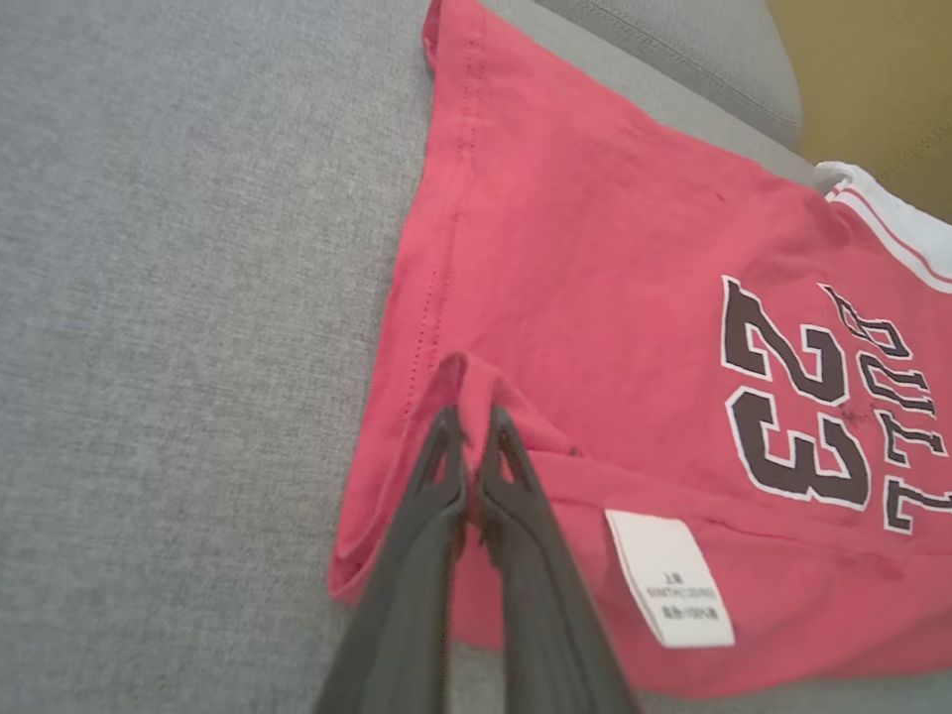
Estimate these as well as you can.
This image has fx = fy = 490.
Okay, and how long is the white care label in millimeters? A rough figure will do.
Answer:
34
